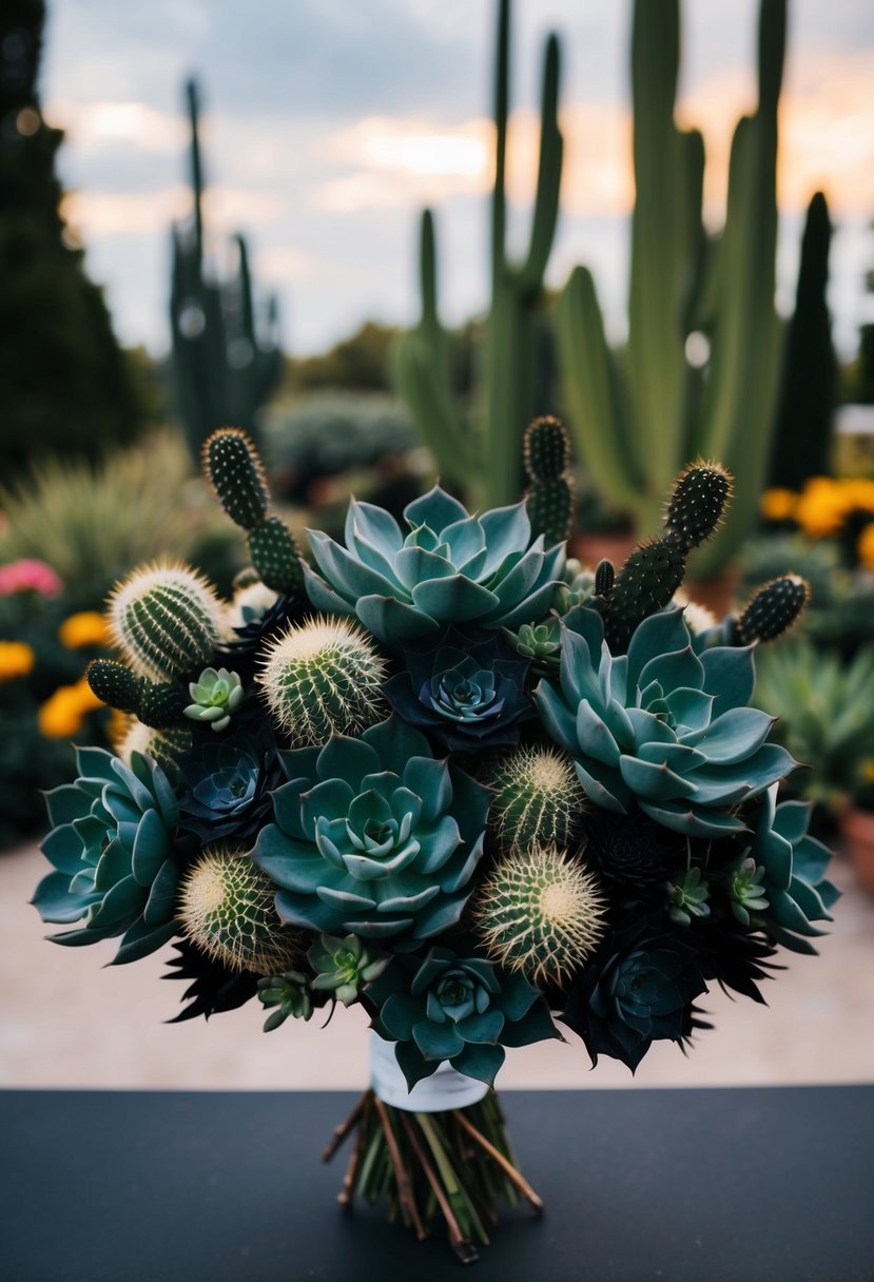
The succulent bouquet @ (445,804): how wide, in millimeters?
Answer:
354 millimeters
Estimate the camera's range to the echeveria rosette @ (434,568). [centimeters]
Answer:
70.0 centimeters
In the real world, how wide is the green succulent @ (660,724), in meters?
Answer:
0.104 meters
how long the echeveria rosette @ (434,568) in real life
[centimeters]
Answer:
11.6 centimeters
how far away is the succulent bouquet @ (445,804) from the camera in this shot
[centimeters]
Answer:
66.7 centimeters
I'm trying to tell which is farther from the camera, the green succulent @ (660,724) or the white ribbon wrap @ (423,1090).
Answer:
the white ribbon wrap
